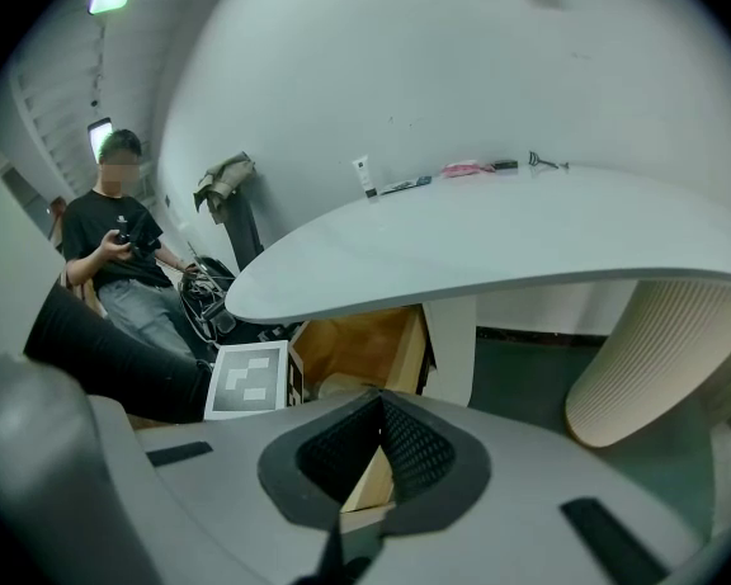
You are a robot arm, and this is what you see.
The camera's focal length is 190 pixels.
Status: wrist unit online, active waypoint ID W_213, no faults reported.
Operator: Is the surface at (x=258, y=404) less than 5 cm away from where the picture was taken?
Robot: no
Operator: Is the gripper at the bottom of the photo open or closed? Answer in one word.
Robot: Open
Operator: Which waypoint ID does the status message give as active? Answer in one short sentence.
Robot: The active waypoint ID is W_213.
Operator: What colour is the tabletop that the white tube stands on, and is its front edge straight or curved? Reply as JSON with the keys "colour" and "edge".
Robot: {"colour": "white", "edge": "curved"}
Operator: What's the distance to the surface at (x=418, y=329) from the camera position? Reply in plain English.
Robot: I'd say 26.7 cm.
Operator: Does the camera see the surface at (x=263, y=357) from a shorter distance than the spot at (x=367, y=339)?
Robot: yes
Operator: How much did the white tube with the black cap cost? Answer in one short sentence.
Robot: I can't tell the tube's price from a photo.
